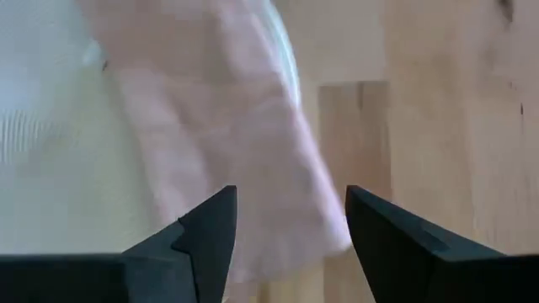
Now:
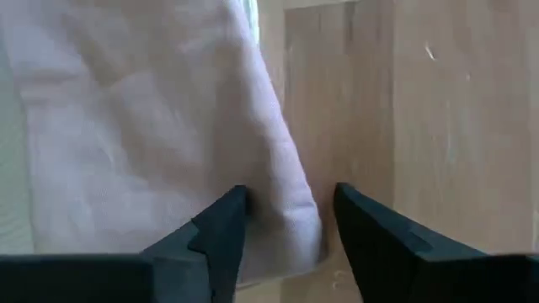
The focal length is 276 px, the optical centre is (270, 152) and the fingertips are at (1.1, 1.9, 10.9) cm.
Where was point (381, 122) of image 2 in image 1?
[381, 161]
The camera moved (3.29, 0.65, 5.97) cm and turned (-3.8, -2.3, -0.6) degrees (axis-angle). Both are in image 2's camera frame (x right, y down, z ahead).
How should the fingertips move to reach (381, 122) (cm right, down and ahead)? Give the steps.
In image 1: (381, 161)
Lens distortion: small
With the camera's turn undone = (381, 161) rotated by (3.8, 2.3, 0.6) degrees = (394, 144)
Parallax in y = 144 - 122 = 22 px
Pixels from centre = 144 - 152 = -8 px
Depth = (focal length × move down - pixels from centre × move ahead) / parallax = (276 × 0.65 - (-8) × 5.97) / 22 = (179.4 - (-47.76)) / 22 = 227.16 / 22 = 10.3 cm
Right of the camera = (x - centre x) × depth / focal length = (381 - 270) × 10.3 / 276 = 4.1 cm
Down from the camera = (y - centre y) × depth / focal length = (122 - 152) × 10.3 / 276 = -1.1 cm
From the fingertips = (right, down, depth) - fingertips = (4.1, -1.1, 10.3) - (1.1, 1.9, 10.9) = (3.0, -3.0, -0.6) cm
Between the fingers? no
